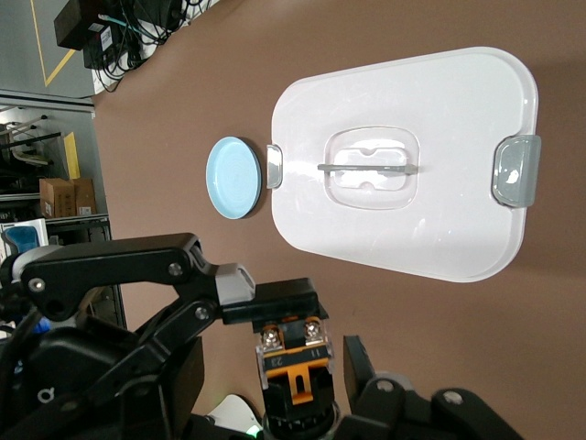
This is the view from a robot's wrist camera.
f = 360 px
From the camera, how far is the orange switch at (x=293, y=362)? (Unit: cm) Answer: 13.0cm
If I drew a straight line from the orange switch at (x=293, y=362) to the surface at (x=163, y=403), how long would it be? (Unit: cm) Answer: 4.6cm
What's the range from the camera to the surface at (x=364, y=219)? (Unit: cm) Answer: 43.6cm
